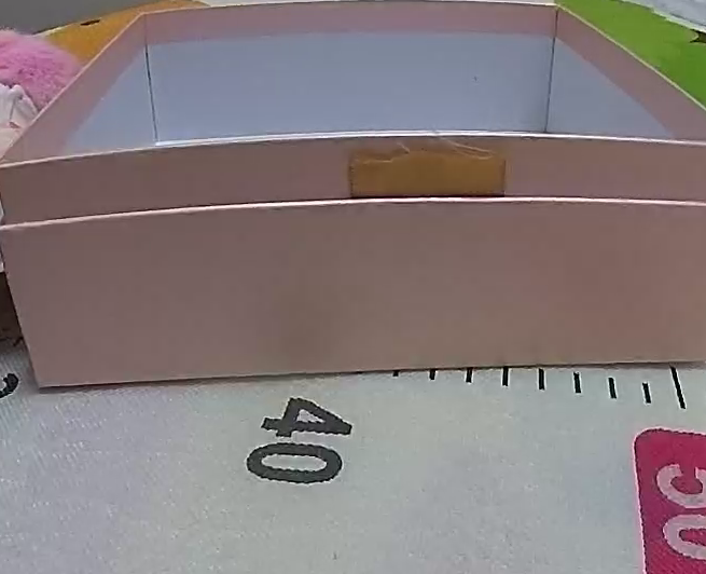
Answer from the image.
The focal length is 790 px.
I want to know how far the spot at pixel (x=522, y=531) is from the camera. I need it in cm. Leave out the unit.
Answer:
16.6
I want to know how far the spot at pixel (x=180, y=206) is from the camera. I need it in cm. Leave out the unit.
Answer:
19.3
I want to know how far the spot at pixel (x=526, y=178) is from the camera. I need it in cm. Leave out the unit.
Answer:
19.1
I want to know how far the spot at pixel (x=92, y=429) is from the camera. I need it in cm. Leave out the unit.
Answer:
19.9
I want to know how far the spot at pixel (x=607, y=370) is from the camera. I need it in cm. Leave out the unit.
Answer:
21.5
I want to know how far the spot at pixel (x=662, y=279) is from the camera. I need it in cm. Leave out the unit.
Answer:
20.1
